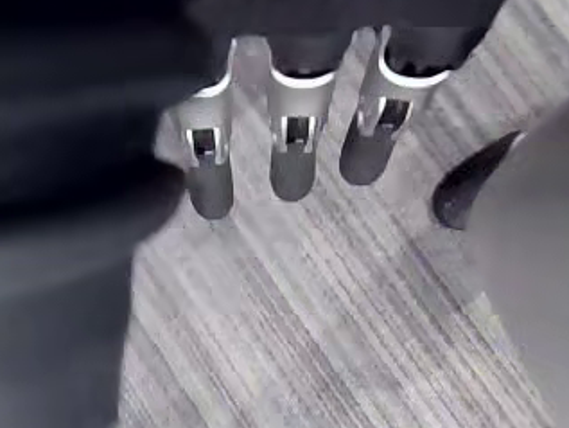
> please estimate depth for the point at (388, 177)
666 millimeters
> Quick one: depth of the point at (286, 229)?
687 millimeters
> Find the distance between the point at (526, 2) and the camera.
657 millimeters
